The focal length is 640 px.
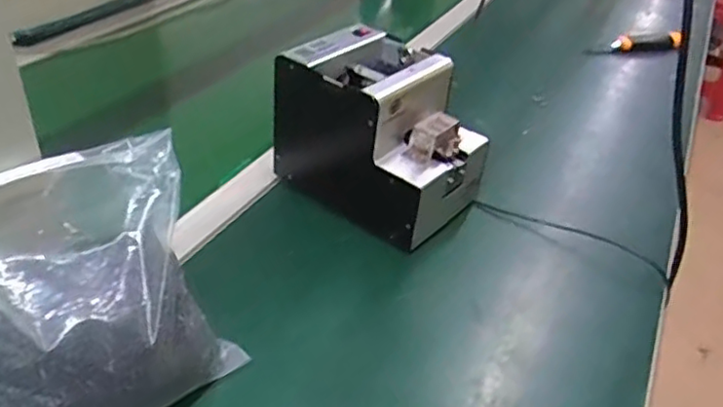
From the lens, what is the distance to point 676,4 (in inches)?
51.81

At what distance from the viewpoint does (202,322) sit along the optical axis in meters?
0.46

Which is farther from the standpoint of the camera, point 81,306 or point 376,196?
point 376,196

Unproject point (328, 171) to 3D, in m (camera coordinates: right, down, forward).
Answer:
(-0.032, -0.031, 0.626)

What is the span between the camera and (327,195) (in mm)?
642

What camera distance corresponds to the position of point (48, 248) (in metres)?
0.40

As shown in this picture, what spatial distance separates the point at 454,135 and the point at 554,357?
22.4 centimetres

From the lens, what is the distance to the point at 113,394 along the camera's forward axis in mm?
387

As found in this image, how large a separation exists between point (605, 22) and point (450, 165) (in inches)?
36.26

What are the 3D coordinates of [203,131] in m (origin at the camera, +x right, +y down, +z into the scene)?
(-0.314, -0.142, 1.264)

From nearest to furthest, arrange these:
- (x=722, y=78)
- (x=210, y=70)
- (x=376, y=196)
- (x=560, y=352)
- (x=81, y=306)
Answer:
(x=81, y=306) < (x=560, y=352) < (x=376, y=196) < (x=210, y=70) < (x=722, y=78)

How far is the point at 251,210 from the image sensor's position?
674mm

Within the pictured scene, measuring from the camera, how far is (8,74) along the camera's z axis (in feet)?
1.21

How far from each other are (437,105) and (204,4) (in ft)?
2.33

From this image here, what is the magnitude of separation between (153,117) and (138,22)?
0.18m

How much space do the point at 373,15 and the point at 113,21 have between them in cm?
131.2

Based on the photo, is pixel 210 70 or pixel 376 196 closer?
pixel 376 196

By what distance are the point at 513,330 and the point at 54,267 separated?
35.7 centimetres

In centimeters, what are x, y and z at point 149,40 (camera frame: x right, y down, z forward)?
(-38.9, -30.0, 116.9)

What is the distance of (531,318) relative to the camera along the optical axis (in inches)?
21.48

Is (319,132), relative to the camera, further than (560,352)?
Yes

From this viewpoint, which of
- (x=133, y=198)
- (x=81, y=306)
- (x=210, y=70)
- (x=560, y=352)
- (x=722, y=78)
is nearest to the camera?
(x=81, y=306)

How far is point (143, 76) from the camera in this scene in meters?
1.18
